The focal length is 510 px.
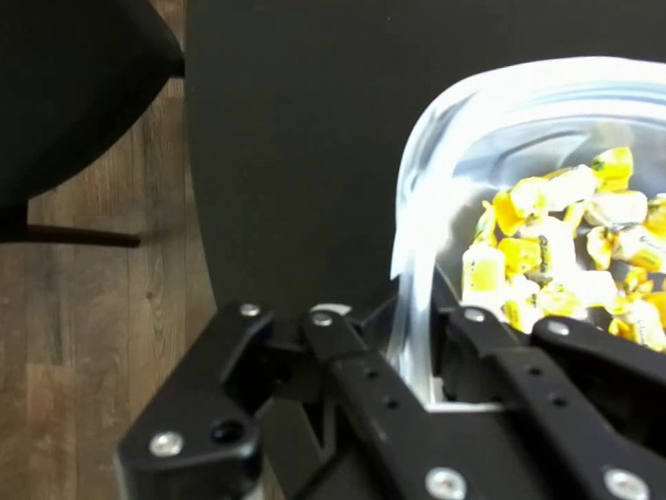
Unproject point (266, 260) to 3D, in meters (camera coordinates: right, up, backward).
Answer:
(-0.039, -0.006, -0.298)

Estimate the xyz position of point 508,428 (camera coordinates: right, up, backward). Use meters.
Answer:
(0.031, -0.032, -0.092)

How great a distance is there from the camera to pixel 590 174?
0.195 metres

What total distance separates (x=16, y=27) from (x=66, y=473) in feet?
3.519

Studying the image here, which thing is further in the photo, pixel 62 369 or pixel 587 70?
pixel 62 369

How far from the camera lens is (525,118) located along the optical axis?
18.9cm

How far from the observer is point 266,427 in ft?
0.318

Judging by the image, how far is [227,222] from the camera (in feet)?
0.998

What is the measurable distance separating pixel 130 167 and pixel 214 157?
970 mm

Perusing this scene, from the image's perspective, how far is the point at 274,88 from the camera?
293mm

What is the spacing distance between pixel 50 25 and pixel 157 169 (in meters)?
0.524

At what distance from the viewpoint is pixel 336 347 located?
0.114m

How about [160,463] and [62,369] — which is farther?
[62,369]

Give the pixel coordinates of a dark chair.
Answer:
(22, 98)

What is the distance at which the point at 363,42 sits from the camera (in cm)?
27.7

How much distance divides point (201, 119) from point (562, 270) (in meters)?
0.218

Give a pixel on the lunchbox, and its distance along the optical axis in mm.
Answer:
(570,89), 184 mm

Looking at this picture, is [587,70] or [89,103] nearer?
[587,70]

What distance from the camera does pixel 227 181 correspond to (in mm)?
303
